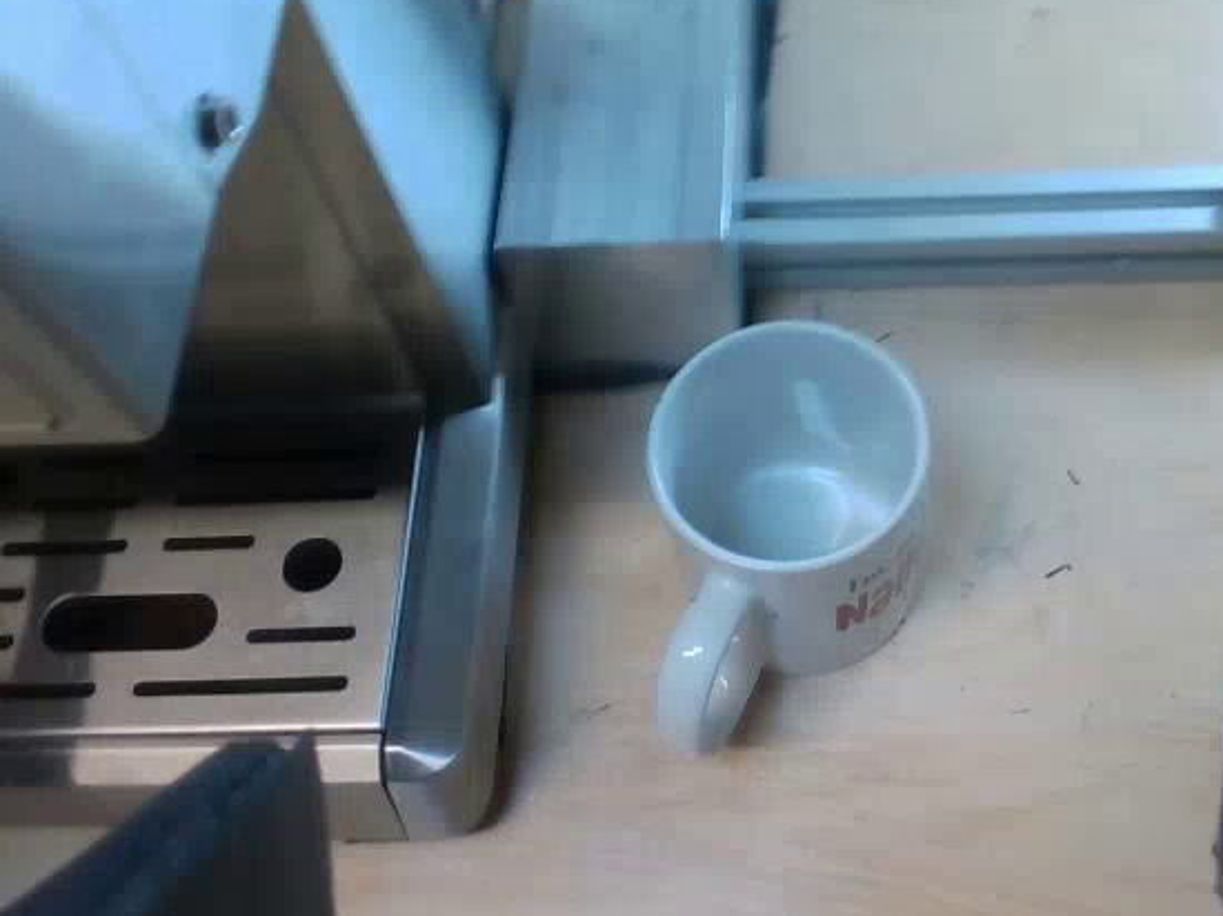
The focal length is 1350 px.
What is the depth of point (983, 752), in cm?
43.8
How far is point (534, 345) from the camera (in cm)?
49.2
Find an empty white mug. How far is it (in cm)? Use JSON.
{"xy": [790, 479], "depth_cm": 46.2}
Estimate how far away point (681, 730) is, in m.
0.386
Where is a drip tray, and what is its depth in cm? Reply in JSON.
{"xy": [445, 601], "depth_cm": 42.0}
